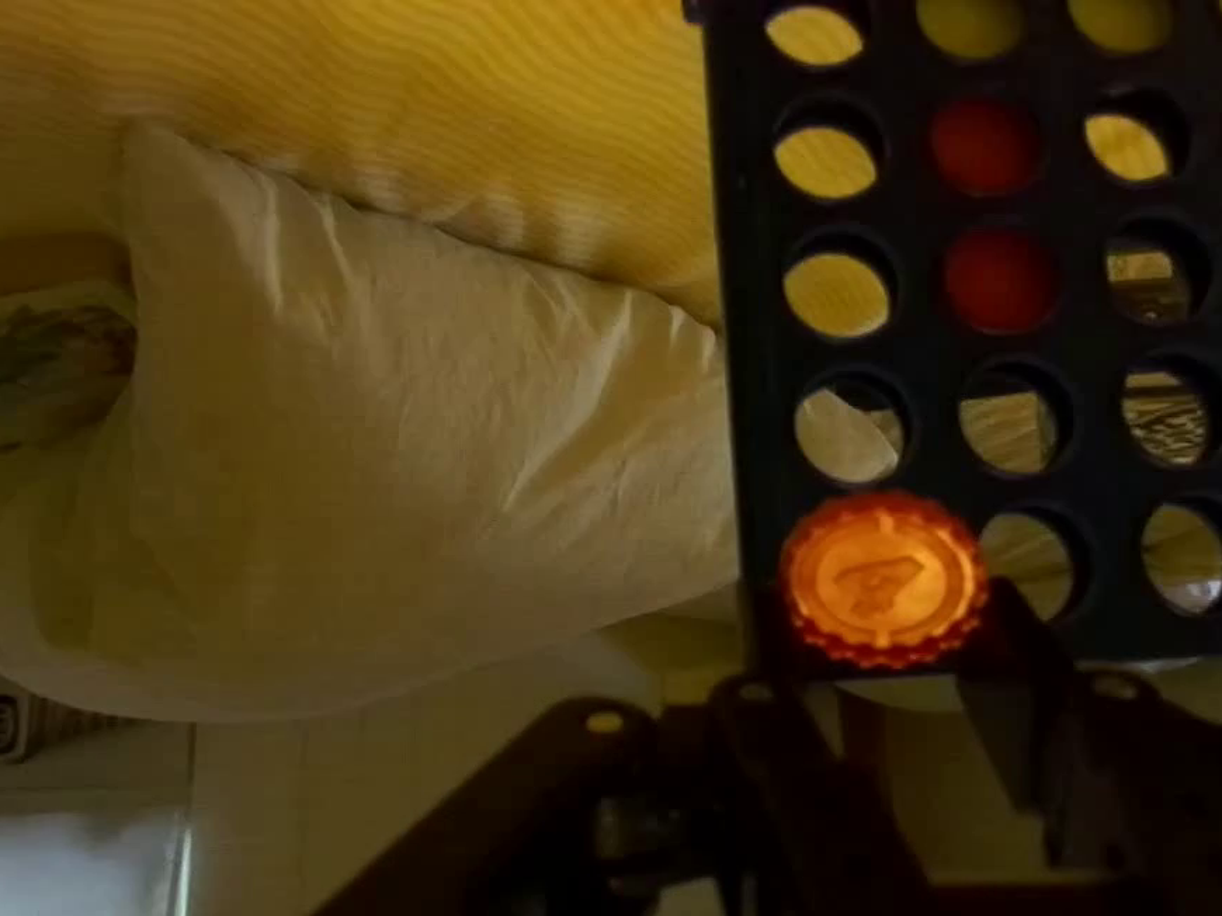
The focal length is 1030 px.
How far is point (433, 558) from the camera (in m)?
0.493
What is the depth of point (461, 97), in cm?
39.4
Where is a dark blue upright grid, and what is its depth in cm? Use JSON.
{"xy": [1071, 346], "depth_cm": 21.8}
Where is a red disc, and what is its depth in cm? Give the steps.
Position in the image: (882, 580)
Endpoints: (783, 596), (985, 568)
Span in the image = √((985 − 783)² + (596 − 568)²) = 204 px
Physical span ≈ 3.0 cm
Depth = focal length × physical span ÷ span in the image = 1030 × 3.0 ÷ 204 = 15.1 cm
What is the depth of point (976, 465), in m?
0.213
